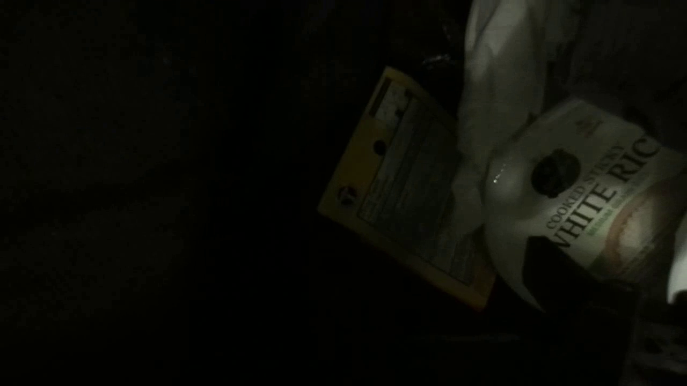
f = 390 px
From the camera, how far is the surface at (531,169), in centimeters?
Approximately 18.5 centimetres.
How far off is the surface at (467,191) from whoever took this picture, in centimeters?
Maybe 18.5 centimetres.
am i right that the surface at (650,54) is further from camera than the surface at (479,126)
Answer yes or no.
No.
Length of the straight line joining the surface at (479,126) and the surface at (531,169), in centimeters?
Roughly 3.7 centimetres in a straight line.
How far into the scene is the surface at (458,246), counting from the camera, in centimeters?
Roughly 20.4 centimetres from the viewpoint.
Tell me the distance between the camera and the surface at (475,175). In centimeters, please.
Maybe 18.2 centimetres.
